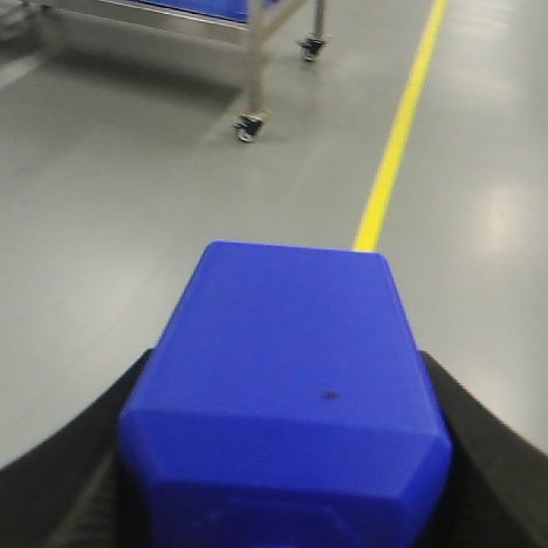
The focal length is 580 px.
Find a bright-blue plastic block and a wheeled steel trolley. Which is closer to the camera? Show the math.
Bright-blue plastic block: at (282, 425), depth ≈ 8.2 cm
Wheeled steel trolley: at (146, 14), depth ≈ 186.3 cm
Depths: 8.2 < 186.3
Answer: bright-blue plastic block
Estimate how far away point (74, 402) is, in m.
1.235
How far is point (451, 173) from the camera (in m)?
1.982
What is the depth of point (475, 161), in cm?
205.6
